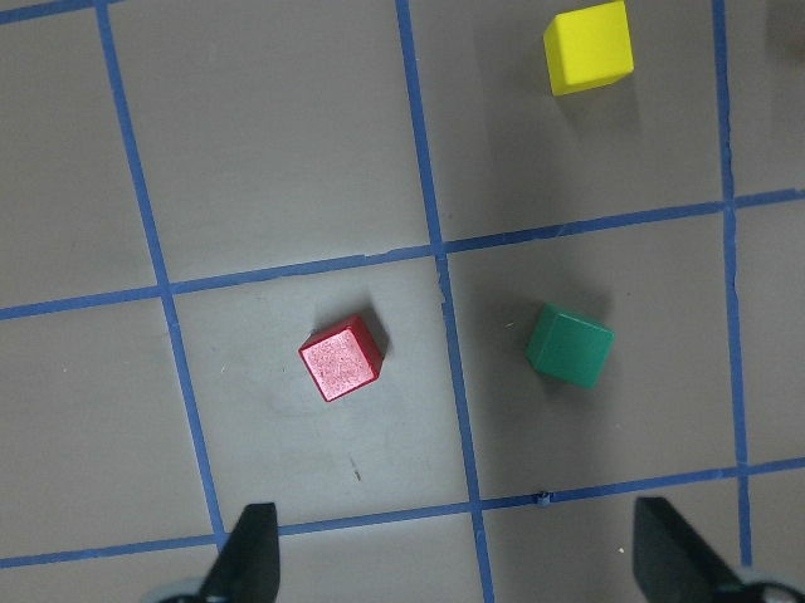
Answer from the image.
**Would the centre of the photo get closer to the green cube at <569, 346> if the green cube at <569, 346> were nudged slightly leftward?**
yes

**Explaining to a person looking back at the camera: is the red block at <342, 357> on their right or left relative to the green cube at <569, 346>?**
right

